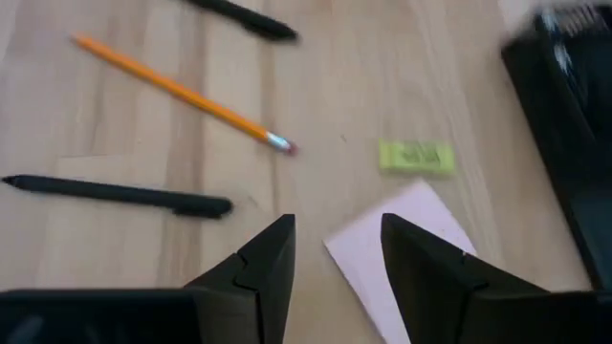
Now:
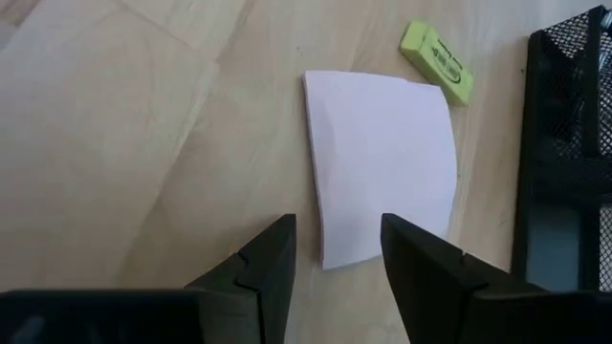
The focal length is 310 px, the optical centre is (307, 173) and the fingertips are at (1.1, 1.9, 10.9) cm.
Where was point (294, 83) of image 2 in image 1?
[322, 250]
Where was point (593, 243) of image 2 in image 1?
out of view
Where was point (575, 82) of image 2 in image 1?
[556, 78]
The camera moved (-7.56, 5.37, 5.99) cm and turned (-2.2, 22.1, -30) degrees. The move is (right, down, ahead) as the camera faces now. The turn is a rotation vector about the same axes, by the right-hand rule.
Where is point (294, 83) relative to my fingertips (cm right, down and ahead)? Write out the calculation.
Match in image 1: (322, 250)
Lens distortion: small
Without the rotation = (322, 250) rotated by (2.2, -22.1, 30) degrees = (162, 208)
Disparity in x = 162 - 294 = -132 px
Pixels from centre = 162 - 307 = -145 px
Depth = (focal length × move right - pixels from centre × move ahead) / disparity = (310 × (-7.56) - (-145) × 5.99) / (-132) = (-2343.6 - (-868.55)) / (-132) = -1475.05 / (-132) = 11.2 cm
Right of the camera = (x - centre x) × depth / focal length = (294 - 307) × 11.2 / 310 = -0.5 cm
Down from the camera = (y - centre y) × depth / focal length = (83 - 173) × 11.2 / 310 = -3.3 cm
From the fingertips = (right, down, depth) - fingertips = (-0.5, -3.3, 11.2) - (1.1, 1.9, 10.9) = (-1.6, -5.2, 0.3) cm
If I closed now, would that point be between the fingertips? no
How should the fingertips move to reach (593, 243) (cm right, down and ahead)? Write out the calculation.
Match in image 1: out of view, so can't triangulate
Estimated depth ≈ 22.6 cm
Right of the camera ≈ 21.1 cm
Down from the camera ≈ 5.1 cm
From the fingertips = (right, down, depth) - fingertips = (21.1, 5.1, 22.6) - (1.1, 1.9, 10.9) = (20.0, 3.2, 11.7) cm
If I closed now, would that point be between the fingertips? no
